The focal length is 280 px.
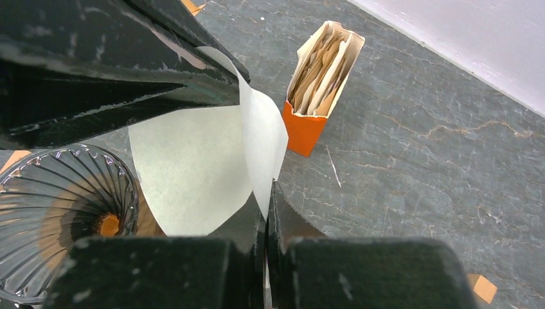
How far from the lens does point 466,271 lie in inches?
15.27

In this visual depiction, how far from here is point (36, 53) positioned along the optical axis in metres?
0.039

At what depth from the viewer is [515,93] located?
1.643 feet

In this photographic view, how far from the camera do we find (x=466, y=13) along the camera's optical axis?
465 mm

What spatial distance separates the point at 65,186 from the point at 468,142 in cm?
55.2

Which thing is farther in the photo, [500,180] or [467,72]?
[467,72]

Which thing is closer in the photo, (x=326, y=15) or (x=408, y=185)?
(x=408, y=185)

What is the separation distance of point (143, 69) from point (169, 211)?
113 mm

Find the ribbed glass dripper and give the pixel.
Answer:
(65, 187)

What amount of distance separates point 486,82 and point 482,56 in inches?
2.00

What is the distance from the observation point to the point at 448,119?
1.547 feet

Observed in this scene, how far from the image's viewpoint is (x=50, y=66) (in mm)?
42

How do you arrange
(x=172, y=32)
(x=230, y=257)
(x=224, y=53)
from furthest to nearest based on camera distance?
(x=224, y=53) → (x=172, y=32) → (x=230, y=257)

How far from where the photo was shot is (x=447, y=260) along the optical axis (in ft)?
0.106

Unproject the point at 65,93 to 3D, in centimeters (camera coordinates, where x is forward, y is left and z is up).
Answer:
(7.5, 5.6, 1.7)

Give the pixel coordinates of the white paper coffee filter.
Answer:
(193,161)

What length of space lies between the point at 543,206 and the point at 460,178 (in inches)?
5.16

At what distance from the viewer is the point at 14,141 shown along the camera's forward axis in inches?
2.92

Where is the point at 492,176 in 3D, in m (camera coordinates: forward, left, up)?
(0.441, -0.355, -0.034)
